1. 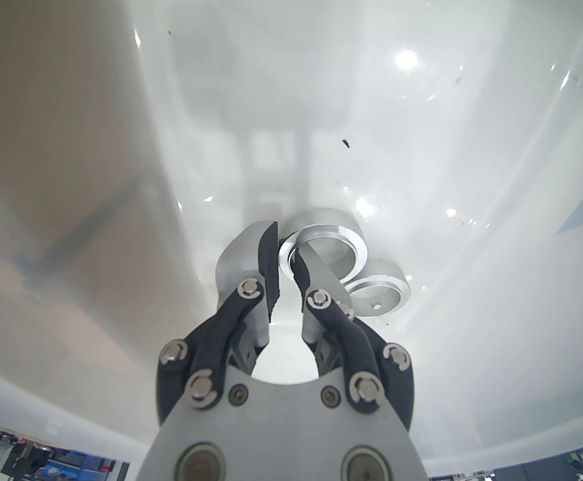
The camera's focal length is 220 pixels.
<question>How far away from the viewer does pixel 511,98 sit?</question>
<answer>~81 millimeters</answer>
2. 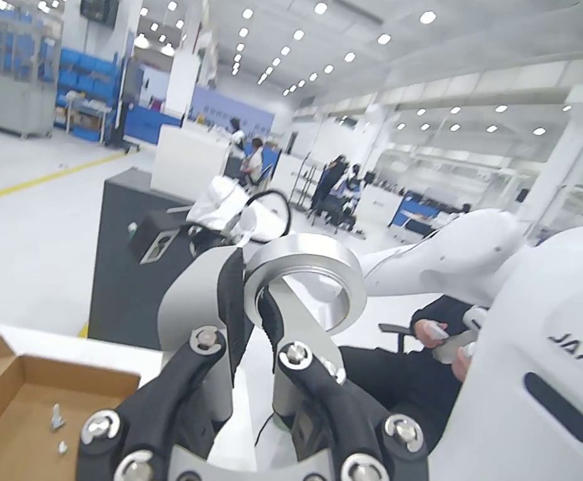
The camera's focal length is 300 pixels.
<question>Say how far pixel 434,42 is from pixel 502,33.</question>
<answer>~1337 millimeters</answer>
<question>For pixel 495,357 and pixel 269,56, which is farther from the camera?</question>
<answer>Pixel 269,56</answer>
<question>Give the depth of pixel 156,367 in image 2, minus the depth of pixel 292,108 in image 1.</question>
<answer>522 millimeters</answer>
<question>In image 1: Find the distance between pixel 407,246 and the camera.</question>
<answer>~133 millimeters</answer>
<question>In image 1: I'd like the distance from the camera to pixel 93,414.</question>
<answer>~76 millimeters</answer>
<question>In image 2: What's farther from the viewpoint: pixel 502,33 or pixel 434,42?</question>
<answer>Pixel 434,42</answer>
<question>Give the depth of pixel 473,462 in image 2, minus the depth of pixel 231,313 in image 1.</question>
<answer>234 millimeters</answer>
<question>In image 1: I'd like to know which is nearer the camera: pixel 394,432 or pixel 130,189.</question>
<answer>Pixel 394,432</answer>
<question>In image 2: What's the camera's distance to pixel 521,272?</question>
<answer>~352 millimeters</answer>
